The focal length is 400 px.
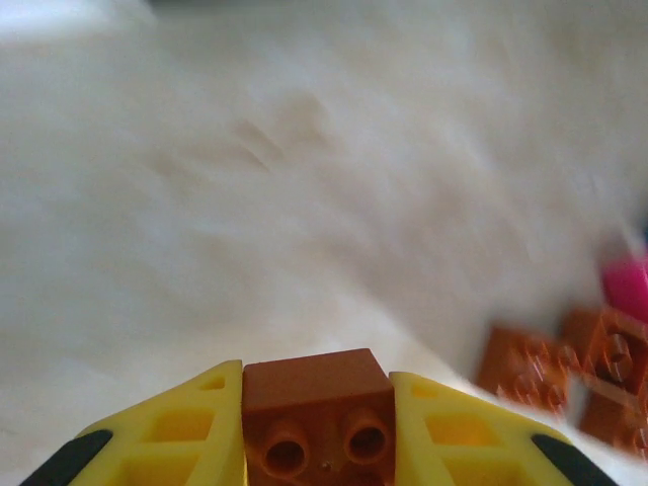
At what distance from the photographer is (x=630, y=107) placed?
0.20m

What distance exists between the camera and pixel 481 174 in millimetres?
186

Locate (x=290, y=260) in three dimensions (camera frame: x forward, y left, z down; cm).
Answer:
(16.7, 1.1, 0.6)

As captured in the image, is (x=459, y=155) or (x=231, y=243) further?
(x=459, y=155)

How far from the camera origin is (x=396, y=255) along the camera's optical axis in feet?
0.58

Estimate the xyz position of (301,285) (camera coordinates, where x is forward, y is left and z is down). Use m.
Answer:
(0.167, 0.007, 0.016)

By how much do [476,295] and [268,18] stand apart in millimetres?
153

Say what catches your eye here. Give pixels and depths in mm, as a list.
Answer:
- orange-brown lego [317,405]: 71 mm

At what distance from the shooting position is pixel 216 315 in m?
0.16

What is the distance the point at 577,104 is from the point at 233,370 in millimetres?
210

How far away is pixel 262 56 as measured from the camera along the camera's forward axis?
168 mm

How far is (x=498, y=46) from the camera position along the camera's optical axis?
7.50 inches

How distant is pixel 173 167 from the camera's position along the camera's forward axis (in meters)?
0.16

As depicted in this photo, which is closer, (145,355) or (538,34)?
(145,355)

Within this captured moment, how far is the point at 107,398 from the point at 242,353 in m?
0.05

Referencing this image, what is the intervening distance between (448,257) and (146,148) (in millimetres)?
137

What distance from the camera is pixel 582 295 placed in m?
0.20
